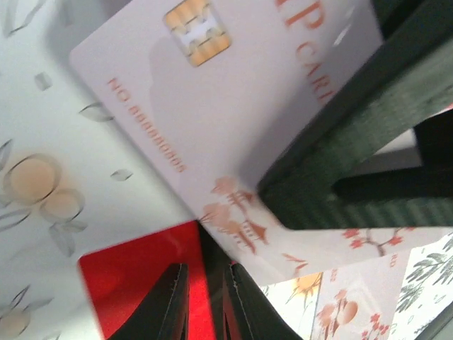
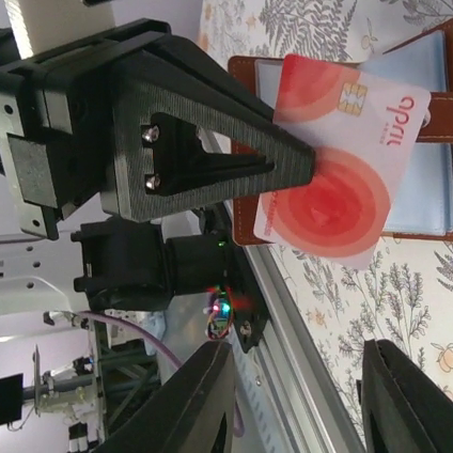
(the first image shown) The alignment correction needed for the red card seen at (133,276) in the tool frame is 0.9 inches to the left and 0.1 inches up.
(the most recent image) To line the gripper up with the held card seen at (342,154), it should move 0.5 inches to the right and 0.5 inches up.
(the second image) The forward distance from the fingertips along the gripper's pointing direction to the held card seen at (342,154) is 3.7 inches.
